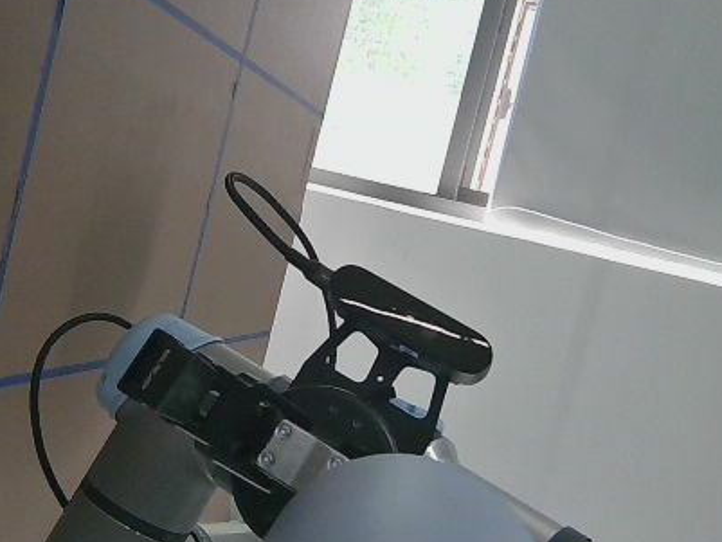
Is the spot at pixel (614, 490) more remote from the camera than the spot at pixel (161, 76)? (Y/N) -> Y.
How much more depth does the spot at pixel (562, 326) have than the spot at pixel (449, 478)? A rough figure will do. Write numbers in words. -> Two hundred sixteen centimetres.
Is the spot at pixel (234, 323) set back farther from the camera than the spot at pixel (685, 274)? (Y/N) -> N.
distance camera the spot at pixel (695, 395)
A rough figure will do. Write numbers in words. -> Two hundred thirty-three centimetres.
